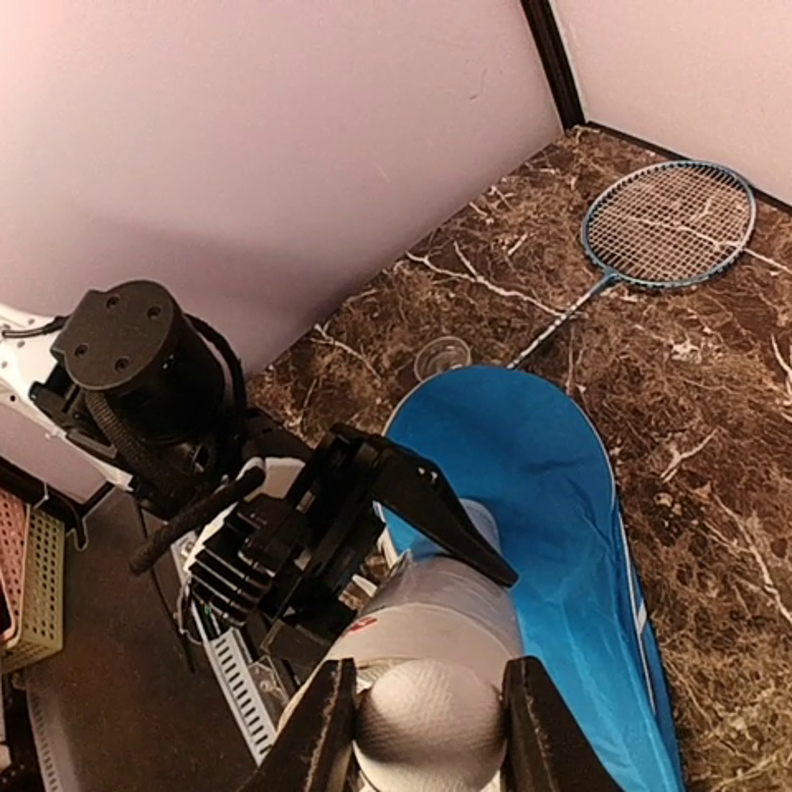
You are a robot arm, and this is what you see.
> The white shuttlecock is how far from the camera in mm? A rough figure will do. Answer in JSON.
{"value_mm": 81}
